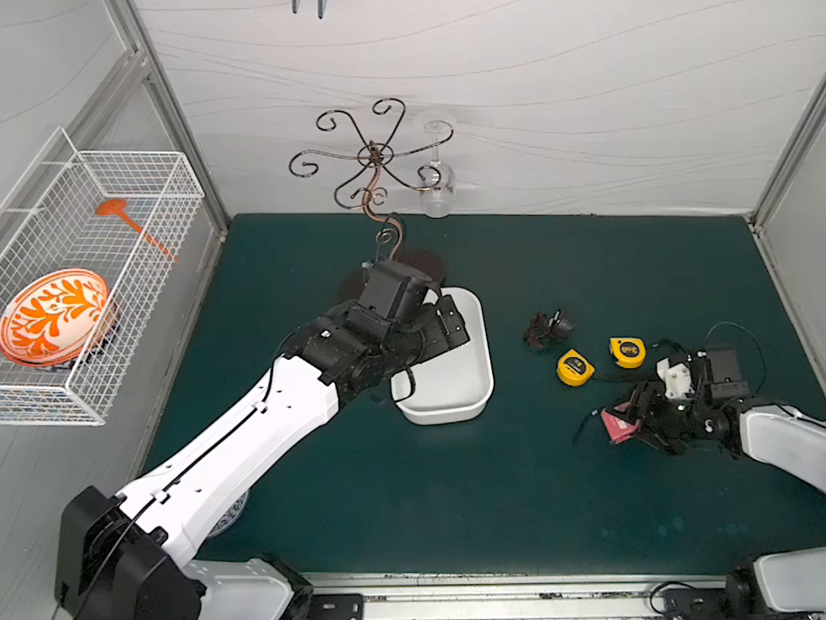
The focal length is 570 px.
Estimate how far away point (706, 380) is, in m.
0.760
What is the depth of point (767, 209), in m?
1.234
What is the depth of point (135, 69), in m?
0.914
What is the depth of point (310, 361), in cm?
52.9
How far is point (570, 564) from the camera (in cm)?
80.2
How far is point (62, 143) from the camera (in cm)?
75.8
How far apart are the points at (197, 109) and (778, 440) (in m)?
1.053
